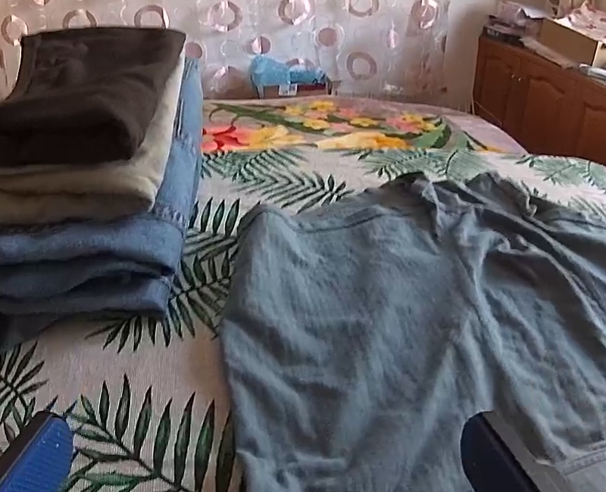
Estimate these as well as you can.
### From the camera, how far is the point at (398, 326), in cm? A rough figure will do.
25 centimetres.

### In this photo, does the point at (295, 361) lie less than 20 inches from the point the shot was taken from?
Yep

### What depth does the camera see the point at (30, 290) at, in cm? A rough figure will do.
21 centimetres, roughly.

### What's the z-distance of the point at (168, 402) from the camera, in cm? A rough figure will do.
It's about 21 centimetres away.

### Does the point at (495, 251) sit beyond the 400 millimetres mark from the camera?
Nope

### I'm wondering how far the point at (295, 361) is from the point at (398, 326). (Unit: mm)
Just about 63 millimetres.

